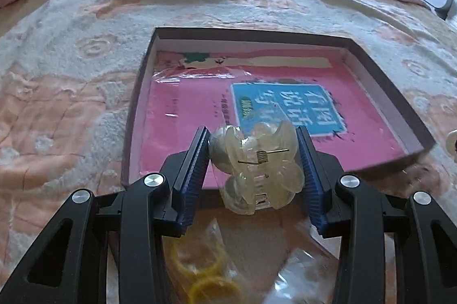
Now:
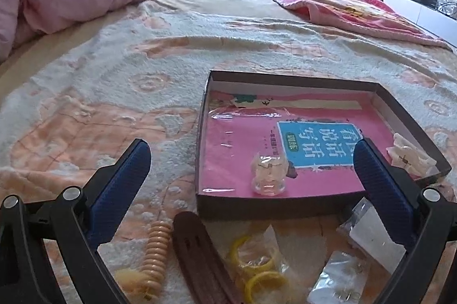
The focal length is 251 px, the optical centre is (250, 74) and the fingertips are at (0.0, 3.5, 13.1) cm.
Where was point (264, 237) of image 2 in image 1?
[206, 234]
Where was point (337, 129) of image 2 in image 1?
[302, 92]
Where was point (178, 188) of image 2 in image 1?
[114, 171]
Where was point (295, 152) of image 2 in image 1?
[250, 120]
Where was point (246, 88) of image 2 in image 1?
[198, 45]
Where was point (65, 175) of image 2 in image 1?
[5, 164]
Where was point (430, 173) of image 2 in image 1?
[411, 148]
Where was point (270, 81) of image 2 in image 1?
[225, 36]
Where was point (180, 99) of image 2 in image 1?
[125, 63]
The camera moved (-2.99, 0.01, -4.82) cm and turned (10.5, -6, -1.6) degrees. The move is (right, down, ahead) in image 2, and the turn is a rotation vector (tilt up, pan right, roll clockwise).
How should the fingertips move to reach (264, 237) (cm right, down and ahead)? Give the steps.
In image 1: (206, 234)
Lens distortion: noticeable, but triangulation still works here
With the camera's turn undone = (206, 234) rotated by (-10.5, 6, 1.6) degrees = (222, 304)
Parallax in y = 304 - 237 = 67 px
Pixels from centre = 304 - 74 = 230 px
Depth = (focal length · move down - pixels from centre · move ahead) / parallax = (251 · 0.01 - 230 · (-4.82)) / 67 = (2.51 - (-1108.6)) / 67 = 1111.11 / 67 = 16.6 cm
Right of the camera ≈ 1.1 cm
Down from the camera ≈ 12.8 cm
Offset = (right, down, depth) - fingertips = (1.1, 12.8, 16.6) - (0.0, 3.5, 13.1) = (1.1, 9.3, 3.5) cm
Between the fingers? no
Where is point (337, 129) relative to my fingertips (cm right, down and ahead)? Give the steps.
In image 1: (302, 92)
Lens distortion: too large to triangulate
Estimated depth ≈ 33.4 cm
Right of the camera ≈ 12.4 cm
Down from the camera ≈ 7.9 cm
Offset = (right, down, depth) - fingertips = (12.4, 7.9, 33.4) - (0.0, 3.5, 13.1) = (12.4, 4.4, 20.3) cm
Between the fingers? no
